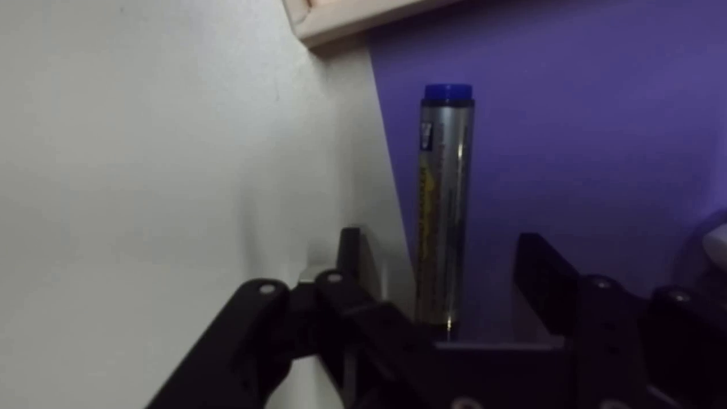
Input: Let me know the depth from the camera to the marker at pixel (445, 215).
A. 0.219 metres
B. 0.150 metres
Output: B
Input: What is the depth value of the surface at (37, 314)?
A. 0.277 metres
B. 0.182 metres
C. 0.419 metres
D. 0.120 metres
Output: B
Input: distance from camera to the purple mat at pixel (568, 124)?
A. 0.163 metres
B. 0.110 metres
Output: A
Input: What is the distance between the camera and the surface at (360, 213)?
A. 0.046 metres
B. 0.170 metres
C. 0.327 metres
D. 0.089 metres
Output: B
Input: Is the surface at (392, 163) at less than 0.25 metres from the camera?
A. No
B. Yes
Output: B
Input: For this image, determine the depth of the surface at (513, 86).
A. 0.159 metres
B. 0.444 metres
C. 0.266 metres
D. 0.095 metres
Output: A
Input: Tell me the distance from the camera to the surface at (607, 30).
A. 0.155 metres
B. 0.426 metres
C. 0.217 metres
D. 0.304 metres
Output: A
